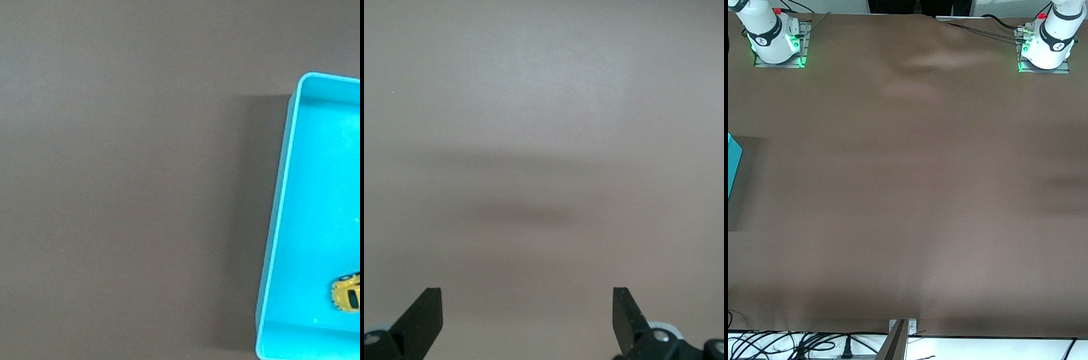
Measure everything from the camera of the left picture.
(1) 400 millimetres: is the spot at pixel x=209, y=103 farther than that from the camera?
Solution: yes
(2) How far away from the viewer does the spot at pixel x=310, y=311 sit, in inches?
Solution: The camera is 23.3 inches from the spot at pixel x=310, y=311.
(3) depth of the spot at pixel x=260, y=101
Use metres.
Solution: I'd say 0.584 metres.
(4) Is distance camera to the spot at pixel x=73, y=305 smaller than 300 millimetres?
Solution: no
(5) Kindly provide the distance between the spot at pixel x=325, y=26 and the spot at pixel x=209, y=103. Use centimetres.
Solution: They're about 17.4 centimetres apart.
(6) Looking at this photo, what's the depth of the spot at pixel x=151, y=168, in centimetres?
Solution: Around 59.7 centimetres.
